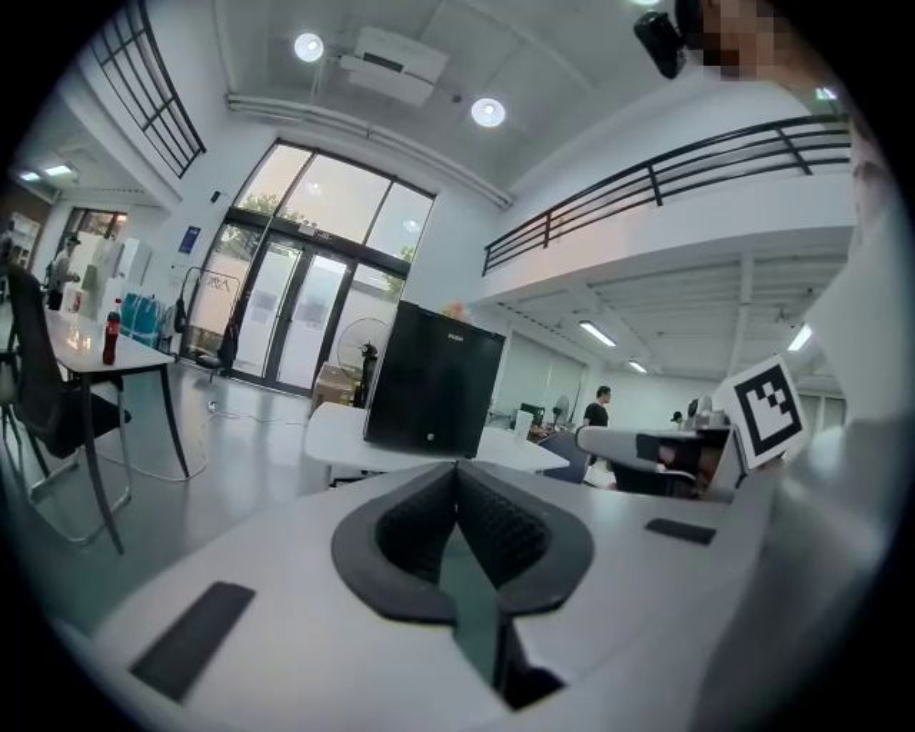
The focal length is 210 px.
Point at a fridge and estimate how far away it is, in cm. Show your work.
Pixel: (428, 389)
Endpoints: (377, 370), (489, 401)
Apparent size = sqrt((489 - 377)^2 + (401 - 370)^2) = 116 px
Physical size: about 42.2 cm
Depth = focal length * physical size / apparent size = 210 * 42.2 / 116 = 76.4 cm
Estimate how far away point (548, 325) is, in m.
4.787
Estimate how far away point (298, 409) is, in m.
2.688
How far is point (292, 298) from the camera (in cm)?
301.0
